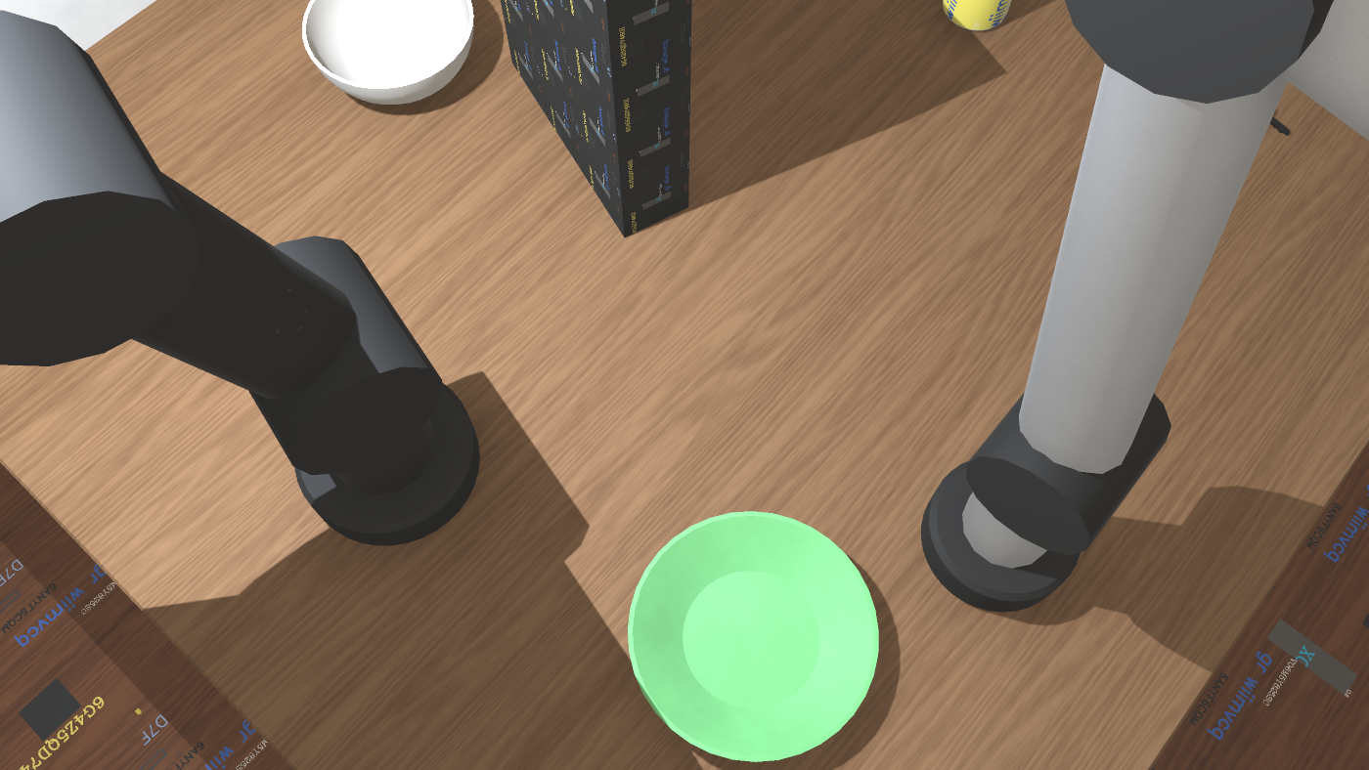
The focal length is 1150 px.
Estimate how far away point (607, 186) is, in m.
0.824
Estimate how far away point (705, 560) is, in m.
0.737
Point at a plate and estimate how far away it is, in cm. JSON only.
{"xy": [753, 636], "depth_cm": 72.3}
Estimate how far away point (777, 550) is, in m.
0.739
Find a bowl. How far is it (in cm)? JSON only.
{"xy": [388, 45], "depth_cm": 92.4}
